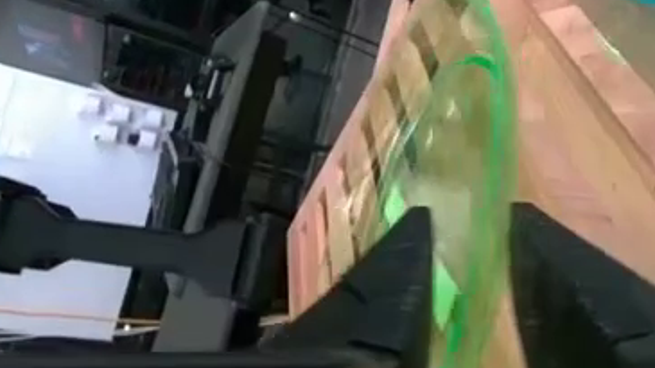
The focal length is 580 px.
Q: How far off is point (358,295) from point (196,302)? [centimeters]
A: Around 113.2 cm, point to point.
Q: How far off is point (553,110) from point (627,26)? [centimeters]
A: Around 3.0 cm, point to point.
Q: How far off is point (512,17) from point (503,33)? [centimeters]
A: Around 0.6 cm, point to point.
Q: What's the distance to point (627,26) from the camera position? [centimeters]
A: The camera is 13.9 cm from point (627,26).
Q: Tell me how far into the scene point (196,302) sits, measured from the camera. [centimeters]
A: 116.0 cm or so.
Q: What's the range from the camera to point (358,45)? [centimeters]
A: Close to 355.3 cm.
